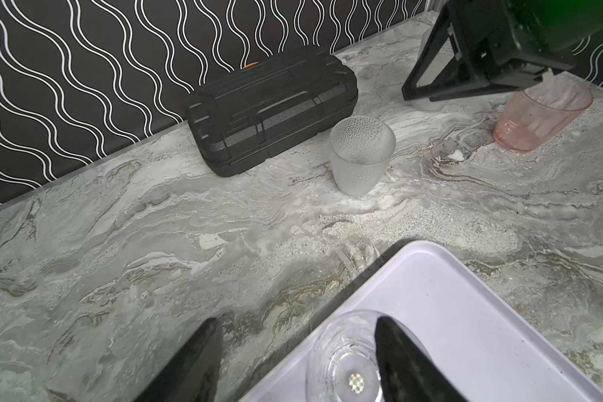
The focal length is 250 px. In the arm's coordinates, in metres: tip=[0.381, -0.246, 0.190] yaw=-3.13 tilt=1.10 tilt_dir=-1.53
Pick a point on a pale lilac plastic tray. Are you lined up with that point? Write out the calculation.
Pale lilac plastic tray: pixel (503, 366)
Going straight down, the gripper lands at: (312, 360)
Gap right in the image ≈ 0.172 m
Gap up in the image ≈ -0.005 m
Image right, in the arm's axes = (cos(yaw), sin(yaw)) = (cos(-3.13), sin(-3.13)) = (-1.000, -0.012)
Image up, in the arm's axes = (-sin(yaw), cos(yaw)) = (0.012, -1.000)
Move = gap right × image right + gap up × image up = 0.172 × (-1.000, -0.012) + (-0.005) × (0.012, -1.000) = (-0.172, 0.003) m
Goal = tip + move = (0.381, -0.246) + (-0.172, 0.003) = (0.209, -0.243) m
Distance to move = √((-0.172)² + 0.003²) = 0.172 m
Lined up (within 0.02 m)? 0.172 ≥ 0.02, so no
